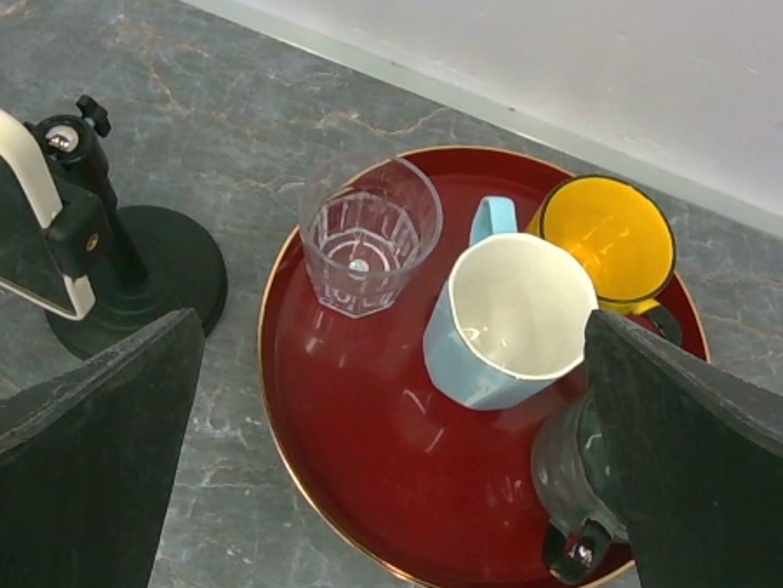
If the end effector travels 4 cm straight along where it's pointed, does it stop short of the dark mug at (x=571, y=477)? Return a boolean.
true
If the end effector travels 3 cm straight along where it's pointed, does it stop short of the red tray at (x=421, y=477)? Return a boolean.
true
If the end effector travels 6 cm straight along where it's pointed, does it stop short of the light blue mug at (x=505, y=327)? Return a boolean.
true
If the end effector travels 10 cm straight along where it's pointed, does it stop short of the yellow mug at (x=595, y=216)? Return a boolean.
true
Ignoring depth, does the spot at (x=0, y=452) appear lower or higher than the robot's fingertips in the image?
lower
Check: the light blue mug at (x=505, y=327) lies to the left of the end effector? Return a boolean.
false
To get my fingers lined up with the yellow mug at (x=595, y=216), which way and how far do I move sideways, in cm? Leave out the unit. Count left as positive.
-13.2
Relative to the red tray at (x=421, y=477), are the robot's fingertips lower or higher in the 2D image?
higher
